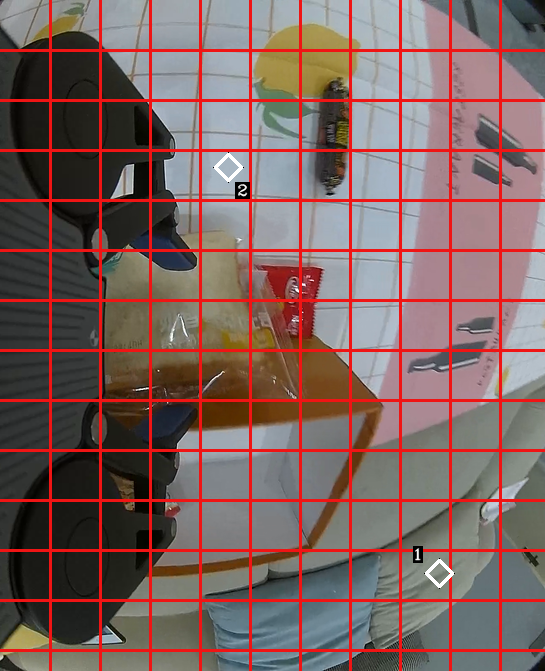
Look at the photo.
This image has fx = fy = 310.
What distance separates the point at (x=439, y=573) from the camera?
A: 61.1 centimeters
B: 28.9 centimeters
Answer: A: 61.1 centimeters
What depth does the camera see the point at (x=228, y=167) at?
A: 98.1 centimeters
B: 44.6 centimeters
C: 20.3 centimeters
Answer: C: 20.3 centimeters
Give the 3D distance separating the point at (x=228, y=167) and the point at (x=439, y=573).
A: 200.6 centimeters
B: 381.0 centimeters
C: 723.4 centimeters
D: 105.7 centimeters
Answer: D: 105.7 centimeters
